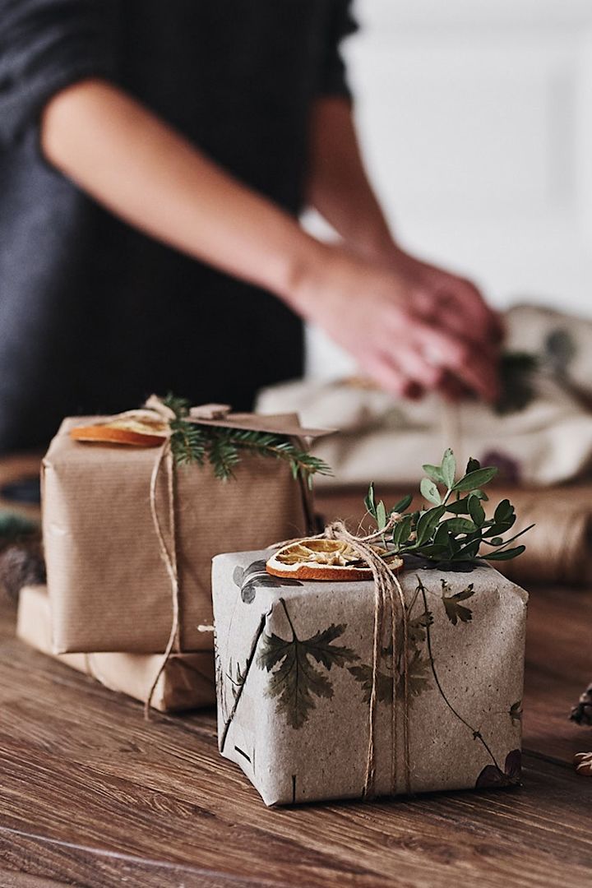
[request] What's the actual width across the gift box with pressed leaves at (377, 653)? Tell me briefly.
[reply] Just about 14.9cm.
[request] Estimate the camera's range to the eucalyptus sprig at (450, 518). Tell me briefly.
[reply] 87.2cm from the camera.
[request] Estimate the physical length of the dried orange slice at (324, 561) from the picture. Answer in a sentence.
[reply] I make the dried orange slice at (324, 561) about 6.4cm.
